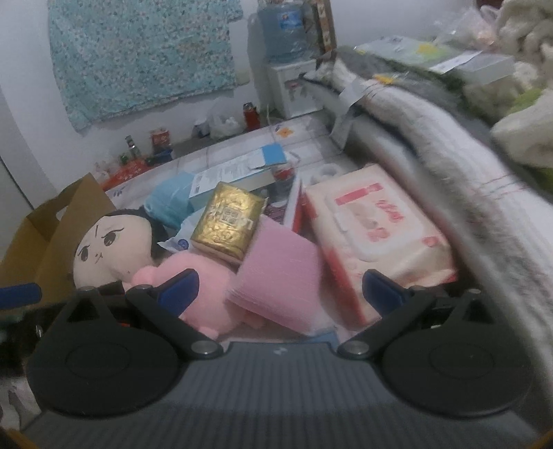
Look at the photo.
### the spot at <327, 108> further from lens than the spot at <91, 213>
yes

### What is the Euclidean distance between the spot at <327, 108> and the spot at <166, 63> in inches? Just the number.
55.4

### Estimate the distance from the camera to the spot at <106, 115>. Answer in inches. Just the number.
55.1

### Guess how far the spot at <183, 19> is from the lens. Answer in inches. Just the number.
47.2

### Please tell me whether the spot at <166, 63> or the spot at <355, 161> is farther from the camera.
spot at <166, 63>

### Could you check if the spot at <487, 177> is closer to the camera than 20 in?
yes

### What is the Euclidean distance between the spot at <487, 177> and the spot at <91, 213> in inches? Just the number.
23.8

